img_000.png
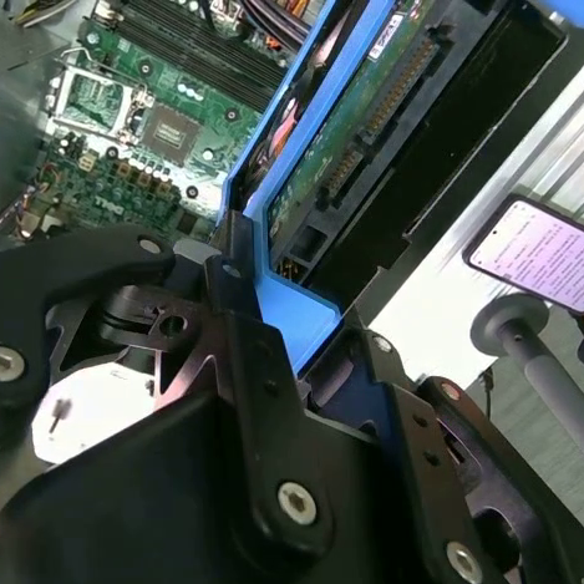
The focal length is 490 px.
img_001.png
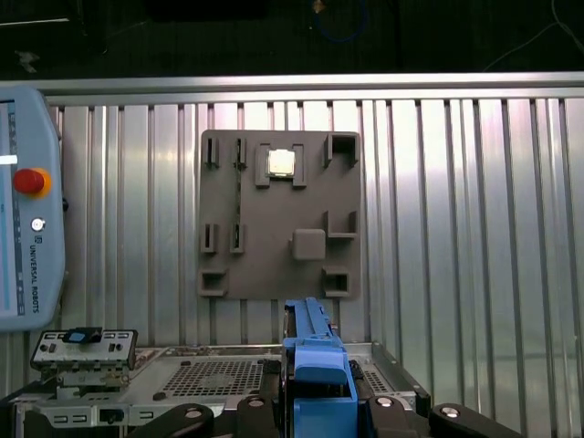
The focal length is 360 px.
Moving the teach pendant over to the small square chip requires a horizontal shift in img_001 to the right.
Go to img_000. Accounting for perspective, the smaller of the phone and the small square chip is the small square chip.
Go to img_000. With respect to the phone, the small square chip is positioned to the left in the frame.
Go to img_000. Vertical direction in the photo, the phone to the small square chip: up.
